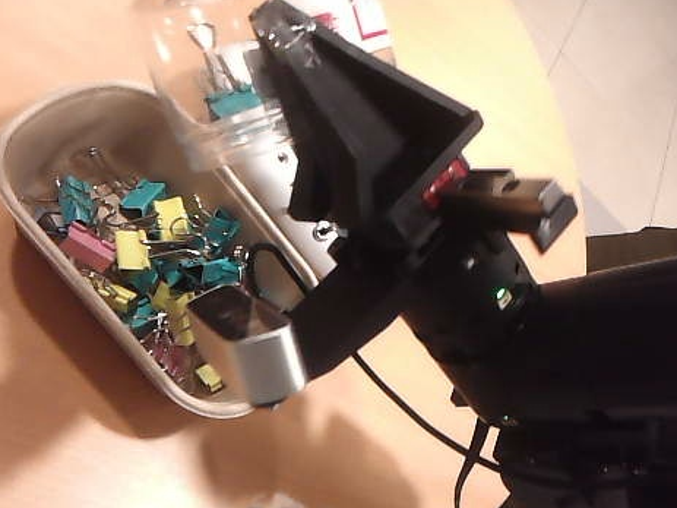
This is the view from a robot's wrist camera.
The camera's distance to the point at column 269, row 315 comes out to 22.2 cm.
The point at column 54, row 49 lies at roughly 40.1 cm from the camera.
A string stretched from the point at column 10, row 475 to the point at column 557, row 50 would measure 240.8 cm.
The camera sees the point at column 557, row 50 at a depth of 237.3 cm.
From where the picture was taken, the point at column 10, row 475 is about 30.6 cm away.
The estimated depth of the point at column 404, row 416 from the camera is 44.9 cm.
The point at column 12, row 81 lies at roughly 37.9 cm from the camera.
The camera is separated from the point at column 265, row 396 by 21.3 cm.
